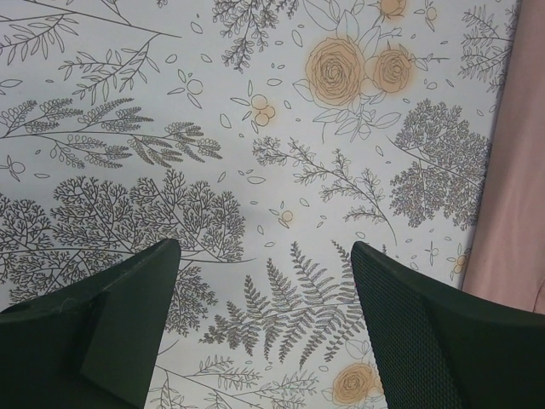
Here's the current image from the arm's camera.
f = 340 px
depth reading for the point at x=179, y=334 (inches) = 8.4
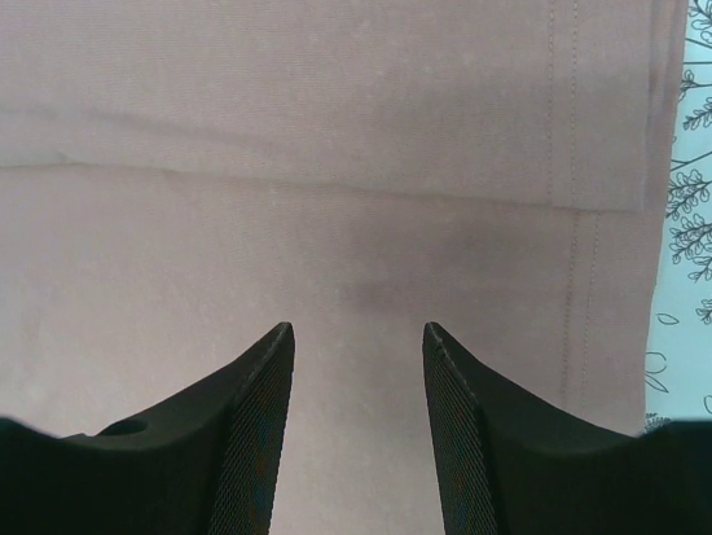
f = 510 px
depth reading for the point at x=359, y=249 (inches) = 7.5
